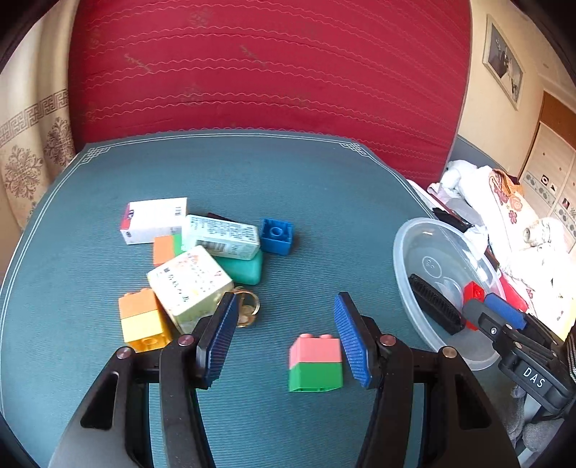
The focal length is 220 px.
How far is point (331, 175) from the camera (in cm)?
38.8
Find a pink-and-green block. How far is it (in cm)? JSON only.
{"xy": [315, 362], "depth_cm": 13.2}
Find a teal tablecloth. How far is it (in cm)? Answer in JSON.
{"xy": [230, 173], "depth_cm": 33.2}
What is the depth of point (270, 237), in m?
0.230
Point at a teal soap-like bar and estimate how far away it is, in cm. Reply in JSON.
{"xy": [243, 268], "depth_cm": 19.5}
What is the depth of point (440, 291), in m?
0.226
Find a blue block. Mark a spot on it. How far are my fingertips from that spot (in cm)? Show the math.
Where the fingertips would meet: pixel (283, 298), depth ≈ 13.1 cm
Blue block: pixel (276, 236), depth ≈ 22.4 cm
Forward = object depth - fingertip depth = 22.4 - 13.1 = 9.3 cm
Right of the fingertips ≈ -0.7 cm
Down from the fingertips ≈ -3.9 cm
Total distance = sqrt(forward^2 + right^2 + down^2) = sqrt(9.3^2 + (-0.7)^2 + (-3.9)^2) = 10.1 cm
